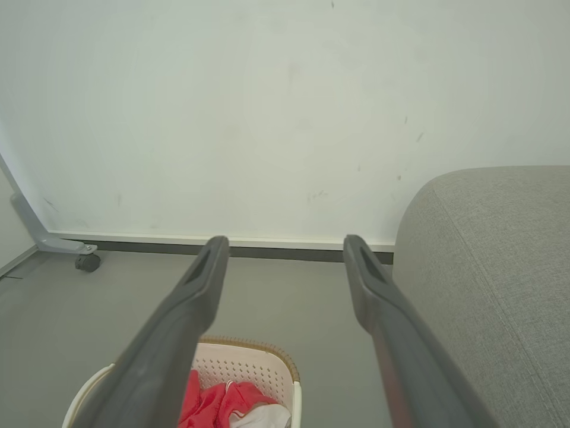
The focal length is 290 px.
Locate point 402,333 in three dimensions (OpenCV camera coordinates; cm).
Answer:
(3.0, 3.0, 6.9)

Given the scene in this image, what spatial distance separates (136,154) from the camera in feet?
2.461

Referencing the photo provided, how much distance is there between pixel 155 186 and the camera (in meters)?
0.784

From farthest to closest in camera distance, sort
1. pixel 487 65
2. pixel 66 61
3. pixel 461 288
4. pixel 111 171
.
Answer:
pixel 111 171 → pixel 66 61 → pixel 487 65 → pixel 461 288

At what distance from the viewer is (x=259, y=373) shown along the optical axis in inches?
18.10

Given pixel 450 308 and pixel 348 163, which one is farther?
pixel 348 163

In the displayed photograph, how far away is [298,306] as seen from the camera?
67.1 centimetres

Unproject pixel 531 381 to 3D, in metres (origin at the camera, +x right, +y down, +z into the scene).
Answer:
(0.191, 0.129, 0.201)

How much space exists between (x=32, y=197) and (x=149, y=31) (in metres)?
0.630

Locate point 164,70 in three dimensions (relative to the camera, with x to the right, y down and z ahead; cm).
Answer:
(-25.0, -29.9, 63.8)

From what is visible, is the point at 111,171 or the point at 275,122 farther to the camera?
the point at 111,171

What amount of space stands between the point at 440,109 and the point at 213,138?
1.568ft

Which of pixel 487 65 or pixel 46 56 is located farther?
pixel 46 56

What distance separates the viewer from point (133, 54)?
0.636 m

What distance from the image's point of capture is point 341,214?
27.93 inches

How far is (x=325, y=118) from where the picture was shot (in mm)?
614

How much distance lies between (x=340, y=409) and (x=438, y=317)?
0.270 meters

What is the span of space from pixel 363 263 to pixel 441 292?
296 millimetres

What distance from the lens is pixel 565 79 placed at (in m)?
0.488

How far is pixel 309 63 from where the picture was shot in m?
0.574

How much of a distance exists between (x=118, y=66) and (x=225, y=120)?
25.5 centimetres

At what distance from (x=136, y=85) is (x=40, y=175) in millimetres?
441

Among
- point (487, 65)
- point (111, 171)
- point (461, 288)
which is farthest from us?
point (111, 171)
